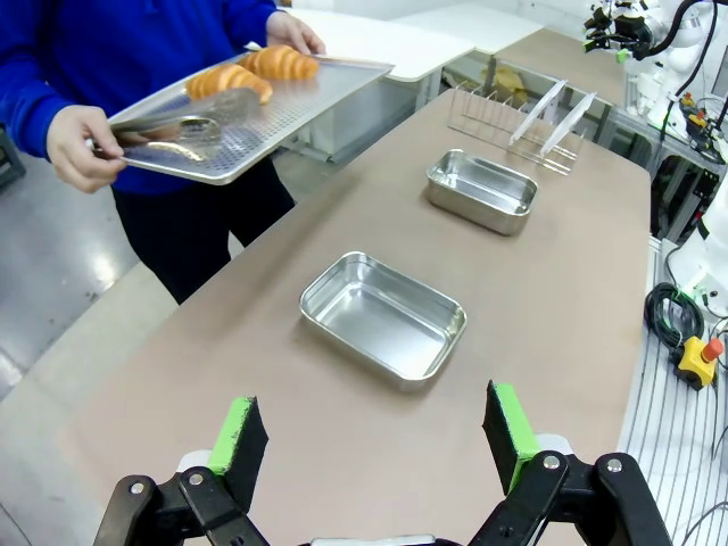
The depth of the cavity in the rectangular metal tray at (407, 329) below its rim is 42 mm.
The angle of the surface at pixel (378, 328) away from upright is 90°.
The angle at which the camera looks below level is 48°.
